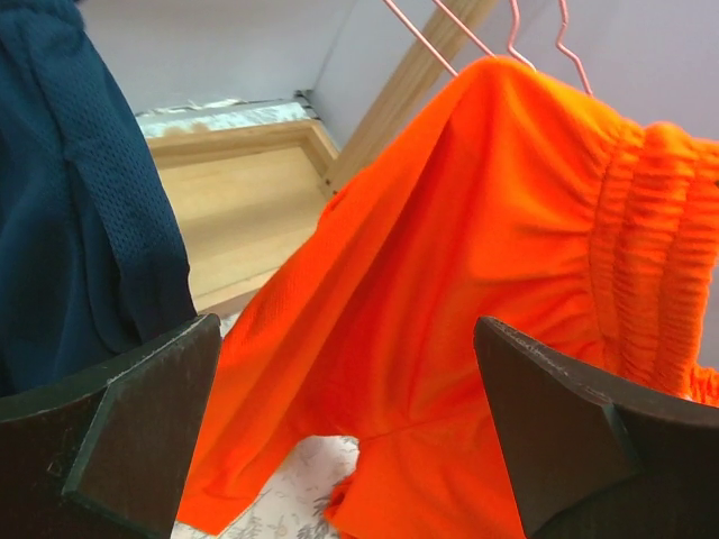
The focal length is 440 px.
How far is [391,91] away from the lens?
1.797 ft

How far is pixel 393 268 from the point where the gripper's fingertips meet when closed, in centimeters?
9.5

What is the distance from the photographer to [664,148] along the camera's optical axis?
0.16m

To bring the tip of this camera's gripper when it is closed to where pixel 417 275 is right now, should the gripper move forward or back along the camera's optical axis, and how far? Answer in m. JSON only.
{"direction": "forward", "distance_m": 0.085}

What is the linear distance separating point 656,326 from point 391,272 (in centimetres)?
12.3

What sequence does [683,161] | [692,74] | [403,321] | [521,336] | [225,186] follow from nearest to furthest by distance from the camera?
[521,336] → [683,161] → [403,321] → [692,74] → [225,186]

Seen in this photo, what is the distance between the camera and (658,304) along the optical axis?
0.18 metres

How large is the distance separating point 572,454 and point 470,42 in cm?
55.6

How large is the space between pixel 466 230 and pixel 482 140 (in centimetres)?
4.0

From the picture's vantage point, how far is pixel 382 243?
21.5cm

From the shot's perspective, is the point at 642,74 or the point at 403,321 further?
the point at 642,74

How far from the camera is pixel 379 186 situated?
7.84 inches

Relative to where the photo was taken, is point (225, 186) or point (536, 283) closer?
point (536, 283)

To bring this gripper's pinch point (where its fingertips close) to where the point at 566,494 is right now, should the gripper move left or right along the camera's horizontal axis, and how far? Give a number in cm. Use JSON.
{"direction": "right", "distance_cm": 4.5}

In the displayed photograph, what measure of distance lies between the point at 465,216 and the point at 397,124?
1.322 feet

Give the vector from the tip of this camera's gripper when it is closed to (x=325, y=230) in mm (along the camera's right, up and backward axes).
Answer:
(-11, 39, -63)

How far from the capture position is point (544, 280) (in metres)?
0.20

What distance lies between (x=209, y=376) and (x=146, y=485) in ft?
0.15

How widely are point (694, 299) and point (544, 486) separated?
11.8cm

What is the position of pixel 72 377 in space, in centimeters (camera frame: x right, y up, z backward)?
(-5.8, -2.2, -9.1)

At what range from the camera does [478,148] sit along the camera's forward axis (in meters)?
0.19

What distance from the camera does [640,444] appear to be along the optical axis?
0.215ft

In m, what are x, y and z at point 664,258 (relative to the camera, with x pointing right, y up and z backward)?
(0.123, 0.006, -0.171)

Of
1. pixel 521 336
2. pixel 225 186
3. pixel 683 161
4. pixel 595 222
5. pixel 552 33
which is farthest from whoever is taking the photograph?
pixel 225 186

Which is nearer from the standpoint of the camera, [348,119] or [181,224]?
[181,224]

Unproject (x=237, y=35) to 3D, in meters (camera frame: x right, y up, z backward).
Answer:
(-0.166, 0.349, -0.640)

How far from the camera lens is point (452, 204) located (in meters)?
0.21
